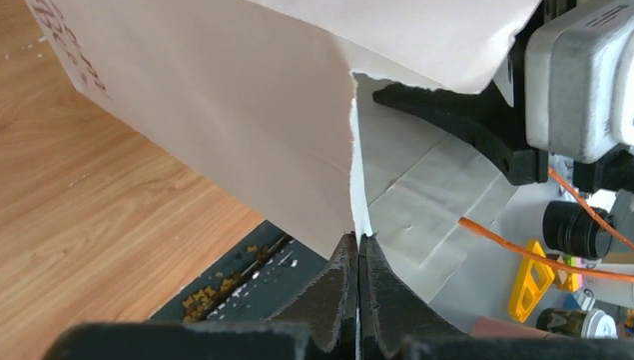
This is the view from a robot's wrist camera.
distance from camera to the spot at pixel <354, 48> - 9.4 centimetres
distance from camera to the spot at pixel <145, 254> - 36.2 centimetres
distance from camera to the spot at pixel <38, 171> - 32.4 centimetres
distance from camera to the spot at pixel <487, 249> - 63.0 centimetres
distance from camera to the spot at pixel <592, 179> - 14.0 centimetres
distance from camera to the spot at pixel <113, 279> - 34.8 centimetres
